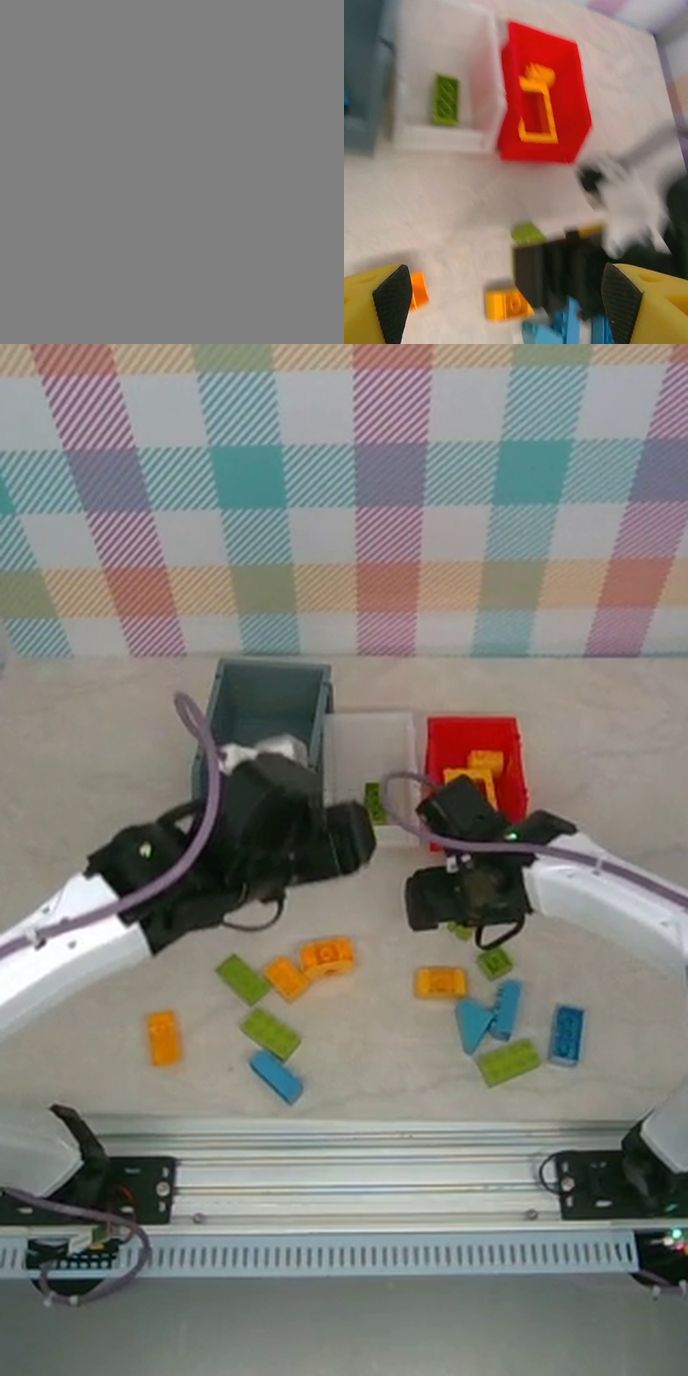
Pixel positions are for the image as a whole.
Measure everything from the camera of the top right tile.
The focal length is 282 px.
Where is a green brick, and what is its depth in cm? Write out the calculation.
Pixel: (446, 99)
Opposite edges: (433, 99), (458, 101)
Apparent size = sqrt((458 - 433)^2 + (101 - 99)^2) = 25 px
True size ≈ 3.2 cm
Distance = focal length * true size / apparent size = 282 * 3.2 / 25 = 36.1 cm
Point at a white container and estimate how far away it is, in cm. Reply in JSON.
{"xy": [416, 137], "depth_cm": 31.1}
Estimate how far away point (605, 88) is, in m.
0.548
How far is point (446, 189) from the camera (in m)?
0.352
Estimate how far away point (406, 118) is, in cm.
34.9
